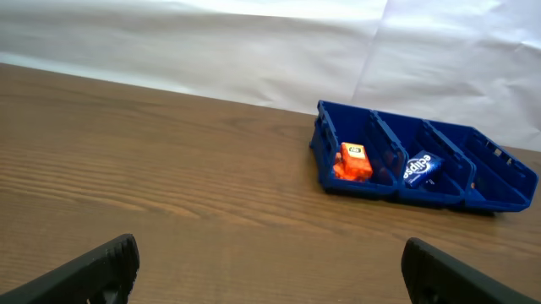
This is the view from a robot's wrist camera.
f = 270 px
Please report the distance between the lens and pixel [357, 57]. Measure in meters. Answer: About 0.555 meters from the camera.
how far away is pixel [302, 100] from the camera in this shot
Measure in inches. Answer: 24.0 inches.
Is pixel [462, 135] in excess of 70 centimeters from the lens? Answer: no
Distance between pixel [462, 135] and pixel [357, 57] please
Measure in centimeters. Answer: Best guess: 24.5 centimeters.
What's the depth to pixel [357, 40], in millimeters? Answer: Roughly 537 millimeters from the viewpoint.
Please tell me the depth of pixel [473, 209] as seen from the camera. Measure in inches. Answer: Maybe 16.1 inches.
